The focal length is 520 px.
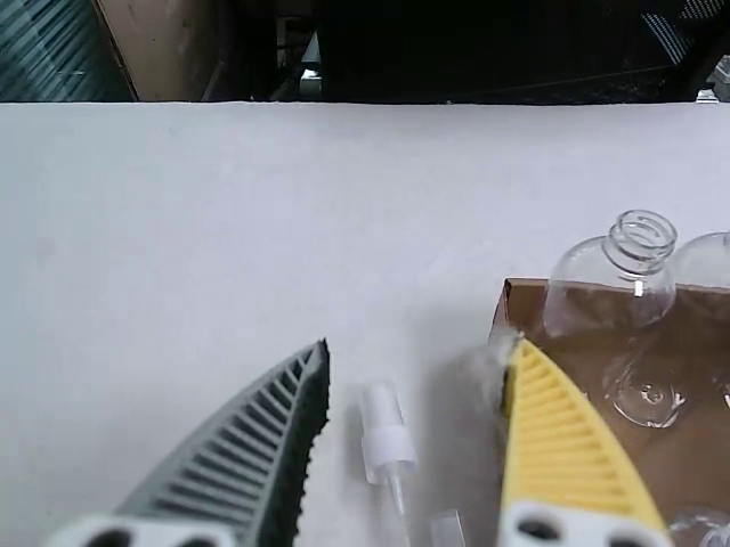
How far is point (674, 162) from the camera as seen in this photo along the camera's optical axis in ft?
1.101

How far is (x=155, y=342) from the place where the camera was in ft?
0.834

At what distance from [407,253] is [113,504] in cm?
18.2

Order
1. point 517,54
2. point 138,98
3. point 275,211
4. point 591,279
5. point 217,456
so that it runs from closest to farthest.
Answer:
point 217,456 → point 591,279 → point 275,211 → point 517,54 → point 138,98

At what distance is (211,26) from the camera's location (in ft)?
2.991

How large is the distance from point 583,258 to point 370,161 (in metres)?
0.187

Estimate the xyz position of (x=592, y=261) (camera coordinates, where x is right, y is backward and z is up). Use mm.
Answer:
(78, -170, 2)

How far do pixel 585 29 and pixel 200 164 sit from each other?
0.413m

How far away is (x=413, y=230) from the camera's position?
299 mm

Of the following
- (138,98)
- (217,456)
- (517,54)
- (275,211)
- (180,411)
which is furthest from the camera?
(138,98)

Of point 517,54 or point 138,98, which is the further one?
point 138,98

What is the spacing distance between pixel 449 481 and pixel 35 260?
24.0 centimetres

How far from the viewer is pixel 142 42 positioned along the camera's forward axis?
0.754 metres

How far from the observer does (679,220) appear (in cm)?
30.5

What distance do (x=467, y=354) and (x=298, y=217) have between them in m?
0.125

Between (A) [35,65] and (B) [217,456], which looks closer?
(B) [217,456]

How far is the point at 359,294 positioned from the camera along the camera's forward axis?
0.894ft

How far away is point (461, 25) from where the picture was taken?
507 millimetres

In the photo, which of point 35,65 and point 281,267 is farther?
point 35,65

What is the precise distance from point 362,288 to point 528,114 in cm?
18.9

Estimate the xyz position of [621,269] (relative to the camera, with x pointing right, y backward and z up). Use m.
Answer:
(0.085, -0.167, 0.000)

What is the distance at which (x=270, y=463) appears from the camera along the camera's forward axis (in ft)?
0.307

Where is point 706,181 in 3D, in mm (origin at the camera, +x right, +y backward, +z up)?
(221, -325, 54)
